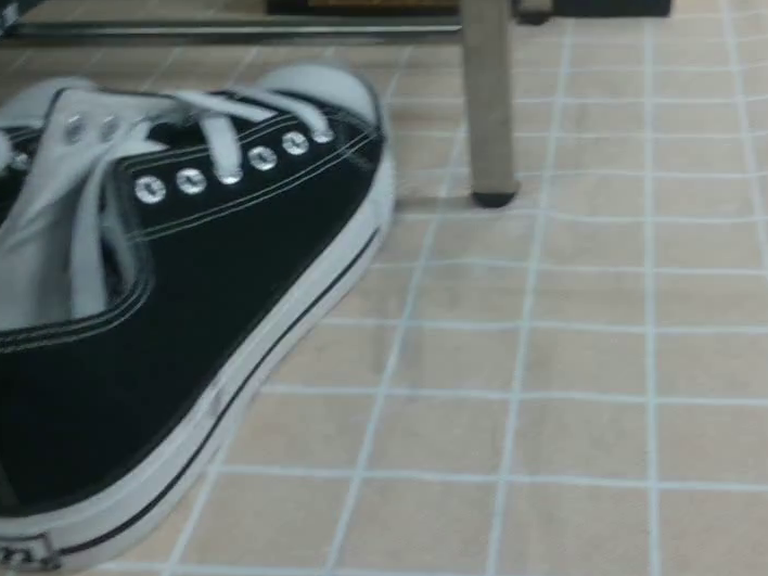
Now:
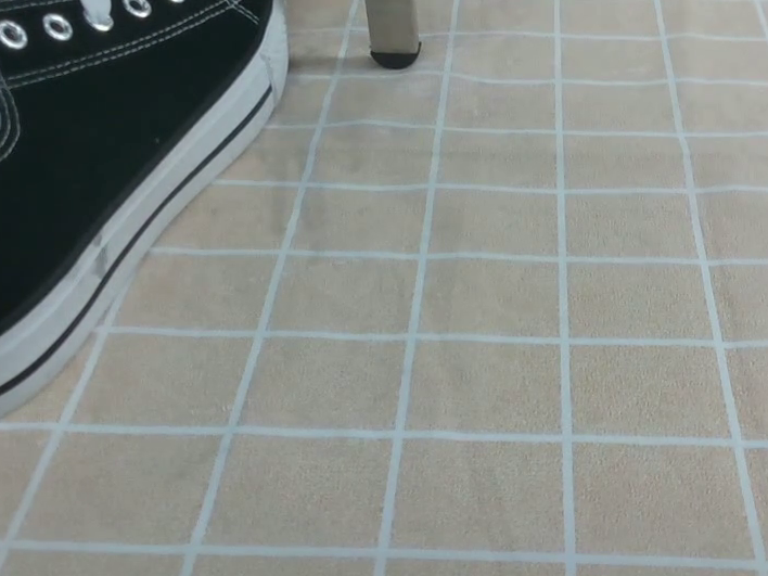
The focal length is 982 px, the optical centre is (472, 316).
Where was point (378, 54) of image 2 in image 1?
[478, 194]
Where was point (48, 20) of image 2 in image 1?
[183, 174]
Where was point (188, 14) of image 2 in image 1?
[307, 165]
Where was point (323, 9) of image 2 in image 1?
[427, 150]
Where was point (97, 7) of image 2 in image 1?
[226, 160]
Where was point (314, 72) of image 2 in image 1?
[416, 211]
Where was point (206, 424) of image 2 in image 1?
[306, 562]
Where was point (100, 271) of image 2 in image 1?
[214, 412]
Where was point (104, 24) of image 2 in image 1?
[233, 177]
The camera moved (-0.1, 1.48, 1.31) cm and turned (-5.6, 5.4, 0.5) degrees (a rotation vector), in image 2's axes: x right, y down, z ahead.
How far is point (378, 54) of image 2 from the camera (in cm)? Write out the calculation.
In image 1: (478, 194)
Lens distortion: small
With the camera's turn undone = (478, 194) rotated by (5.6, -5.4, -0.5) degrees = (383, 95)
Parallax in y = 95 − 54 = 41 px
Pixels from centre = 95 − 316 = -221 px
Depth = (focal length × move down − pixels from centre × move ahead) ÷ parallax = (982 × 1.48 − (-221) × 1.31) ÷ 41 = (1453.36 − (-289.51)) ÷ 41 = 1742.87 ÷ 41 = 42.5 cm
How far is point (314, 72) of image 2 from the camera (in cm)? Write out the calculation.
In image 1: (416, 211)
Lens distortion: small
With the camera's turn undone = (416, 211) rotated by (5.6, -5.4, -0.5) degrees = (319, 112)
Parallax in y = 112 − 72 = 40 px
Pixels from centre = 112 − 316 = -204 px
Depth = (focal length × move down − pixels from centre × move ahead) ÷ parallax = (982 × 1.48 − (-204) × 1.31) ÷ 40 = (1453.36 − (-267.24)) ÷ 40 = 1720.6 ÷ 40 = 43.0 cm
